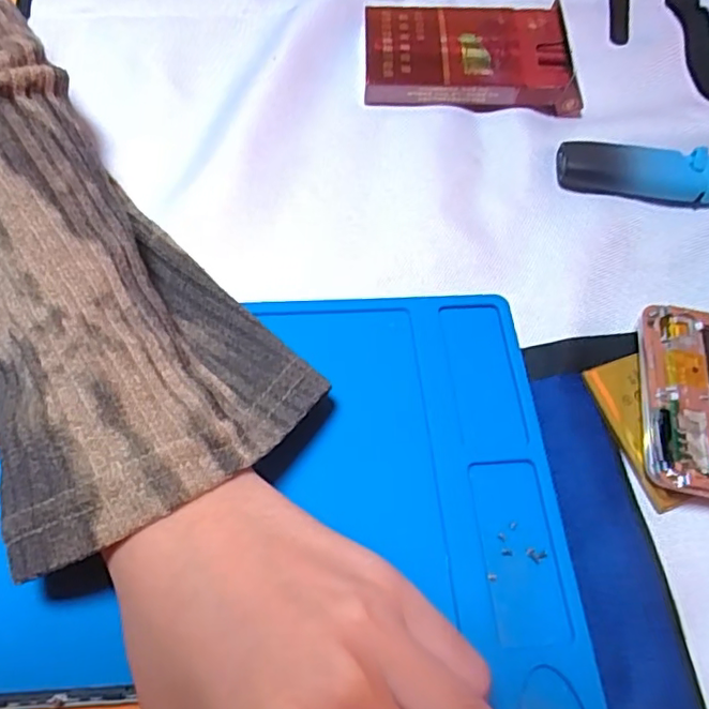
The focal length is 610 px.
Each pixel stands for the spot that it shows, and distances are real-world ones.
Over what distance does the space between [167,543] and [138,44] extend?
0.25 m

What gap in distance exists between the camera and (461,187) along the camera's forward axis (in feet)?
0.91

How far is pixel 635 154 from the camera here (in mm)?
286

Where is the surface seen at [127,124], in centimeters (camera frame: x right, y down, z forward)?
(-10.6, -10.7, 27.4)

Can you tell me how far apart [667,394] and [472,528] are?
87 mm

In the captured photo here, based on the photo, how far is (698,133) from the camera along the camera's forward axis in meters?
0.30

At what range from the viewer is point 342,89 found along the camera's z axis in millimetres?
301

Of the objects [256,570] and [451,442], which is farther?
[451,442]

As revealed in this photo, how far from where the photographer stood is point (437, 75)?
287mm

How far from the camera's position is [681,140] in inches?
11.59

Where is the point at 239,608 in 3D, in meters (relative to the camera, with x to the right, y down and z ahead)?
(-0.029, 0.063, 0.154)

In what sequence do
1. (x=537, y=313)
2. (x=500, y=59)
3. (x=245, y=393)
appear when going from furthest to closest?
(x=500, y=59) > (x=537, y=313) > (x=245, y=393)

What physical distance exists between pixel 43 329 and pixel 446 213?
6.75 inches

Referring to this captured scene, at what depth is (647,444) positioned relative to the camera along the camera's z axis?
0.23 metres

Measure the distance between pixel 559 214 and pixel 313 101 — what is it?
0.13m

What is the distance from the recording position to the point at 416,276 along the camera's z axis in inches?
10.21

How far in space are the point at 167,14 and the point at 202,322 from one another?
0.19 meters

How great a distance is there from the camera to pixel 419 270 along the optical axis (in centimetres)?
26.0

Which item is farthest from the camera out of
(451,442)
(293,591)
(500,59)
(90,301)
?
(500,59)

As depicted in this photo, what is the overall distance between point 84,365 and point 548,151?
227 mm

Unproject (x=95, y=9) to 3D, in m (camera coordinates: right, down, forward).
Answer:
(-0.137, -0.183, 0.307)

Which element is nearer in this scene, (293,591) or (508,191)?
(293,591)

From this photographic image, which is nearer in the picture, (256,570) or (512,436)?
(256,570)
